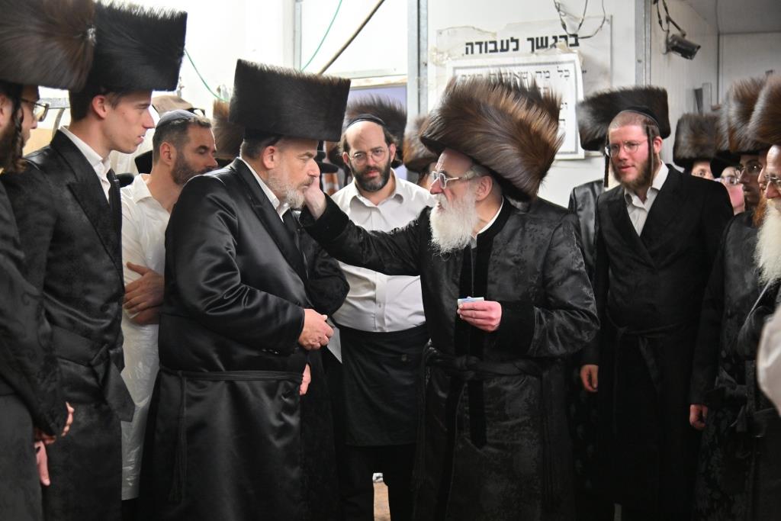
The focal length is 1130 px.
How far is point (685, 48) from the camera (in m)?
5.460
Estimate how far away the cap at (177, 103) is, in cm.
470.0
